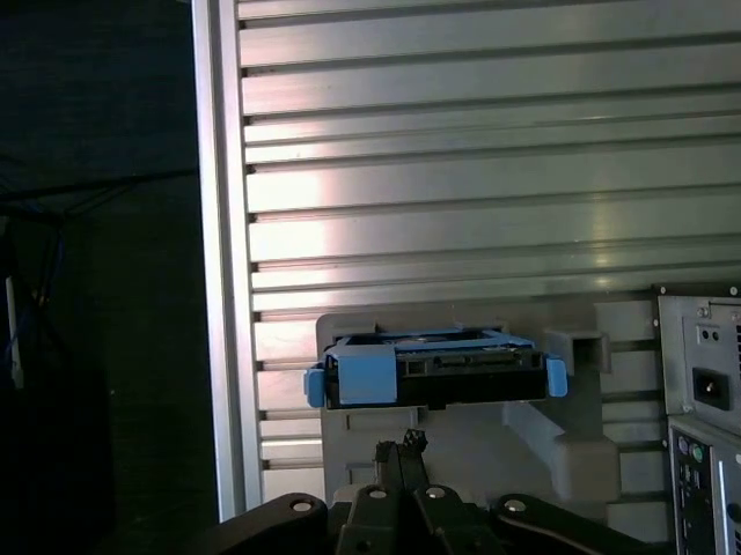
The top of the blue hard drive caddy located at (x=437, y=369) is 16.4 centimetres above the table.
